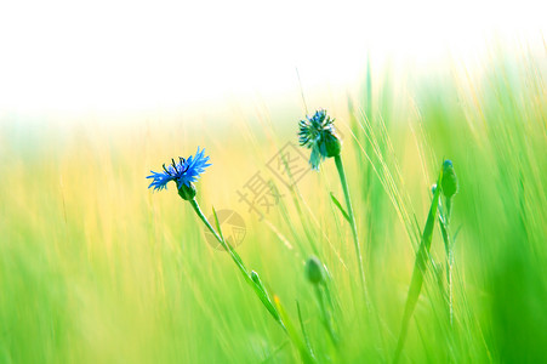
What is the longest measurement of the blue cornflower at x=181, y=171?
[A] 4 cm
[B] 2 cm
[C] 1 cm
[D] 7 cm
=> [A]
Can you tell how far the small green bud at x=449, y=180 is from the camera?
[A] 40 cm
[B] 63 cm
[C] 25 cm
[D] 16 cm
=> [A]
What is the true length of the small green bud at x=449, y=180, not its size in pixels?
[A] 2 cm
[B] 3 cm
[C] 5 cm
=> [A]
